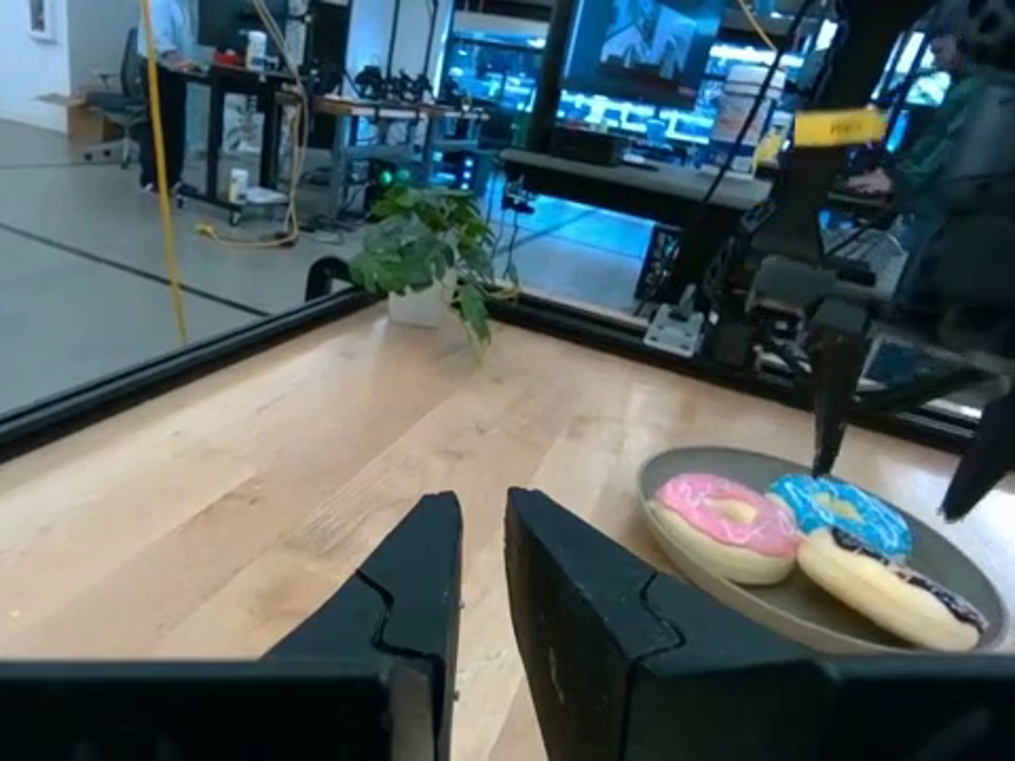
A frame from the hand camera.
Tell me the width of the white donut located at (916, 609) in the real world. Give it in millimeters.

31 mm

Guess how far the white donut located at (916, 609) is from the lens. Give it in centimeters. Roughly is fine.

32 cm

